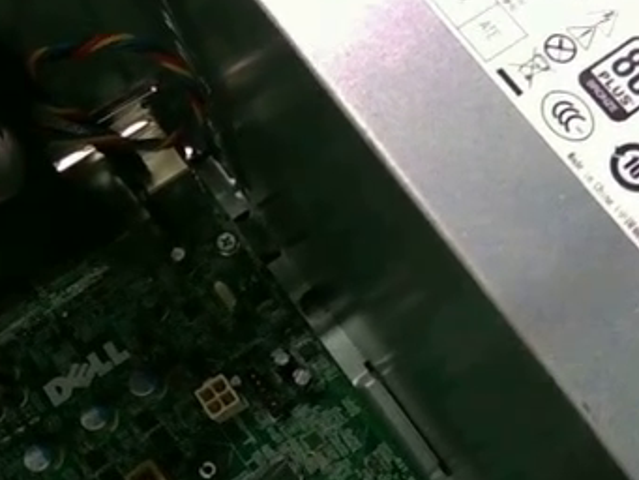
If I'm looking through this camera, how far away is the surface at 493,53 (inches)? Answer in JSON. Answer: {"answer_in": 3.9}
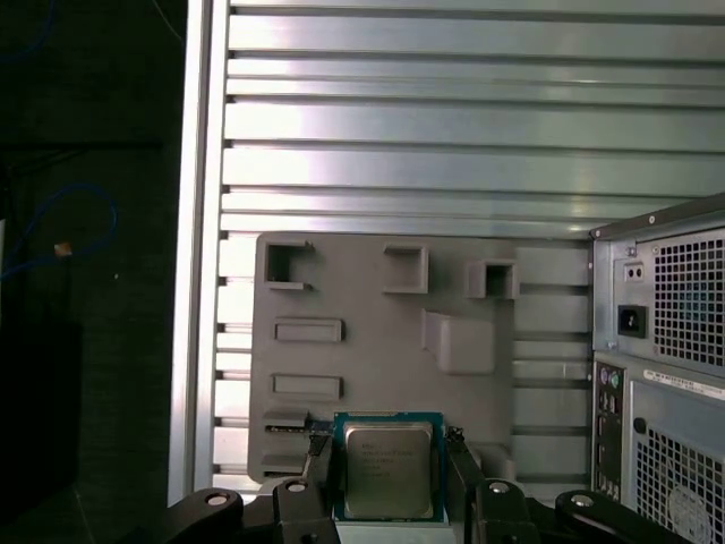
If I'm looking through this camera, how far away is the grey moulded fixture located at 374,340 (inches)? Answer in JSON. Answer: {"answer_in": 14.7}
